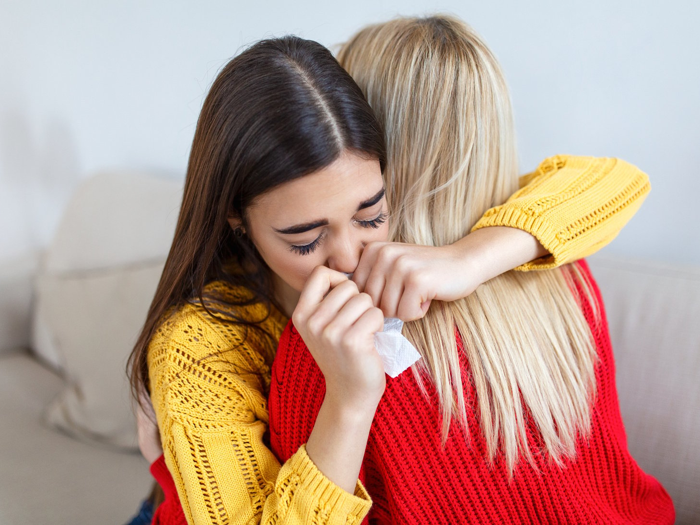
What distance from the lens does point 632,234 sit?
1.35 meters

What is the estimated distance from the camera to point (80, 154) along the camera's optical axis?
8.34ft

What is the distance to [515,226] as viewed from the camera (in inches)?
32.4

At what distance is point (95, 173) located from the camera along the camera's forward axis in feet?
7.20

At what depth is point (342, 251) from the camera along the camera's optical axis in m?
0.81

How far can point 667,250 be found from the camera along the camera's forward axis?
1.31 meters

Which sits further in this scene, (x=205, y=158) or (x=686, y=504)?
(x=686, y=504)

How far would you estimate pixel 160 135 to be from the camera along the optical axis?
6.98ft

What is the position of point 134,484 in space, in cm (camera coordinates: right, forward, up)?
(-60, 157, -61)

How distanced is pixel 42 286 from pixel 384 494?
5.04ft

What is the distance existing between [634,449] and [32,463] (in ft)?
5.11

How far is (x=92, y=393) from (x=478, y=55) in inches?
58.0

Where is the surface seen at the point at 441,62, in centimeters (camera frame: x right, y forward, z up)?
(14, 84, 30)

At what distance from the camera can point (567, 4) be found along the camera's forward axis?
4.03 ft

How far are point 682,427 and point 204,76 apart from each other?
1.69 m

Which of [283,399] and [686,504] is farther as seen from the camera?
[686,504]

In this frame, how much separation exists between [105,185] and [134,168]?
0.25 meters

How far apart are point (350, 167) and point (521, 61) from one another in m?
0.75

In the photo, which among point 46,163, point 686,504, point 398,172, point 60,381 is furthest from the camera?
point 46,163

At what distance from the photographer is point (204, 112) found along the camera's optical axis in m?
0.84

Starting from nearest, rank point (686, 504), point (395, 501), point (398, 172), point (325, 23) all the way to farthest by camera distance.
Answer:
point (395, 501) < point (398, 172) < point (686, 504) < point (325, 23)

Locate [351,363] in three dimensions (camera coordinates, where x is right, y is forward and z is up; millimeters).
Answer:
(1, 667, -119)

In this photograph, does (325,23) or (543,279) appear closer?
(543,279)
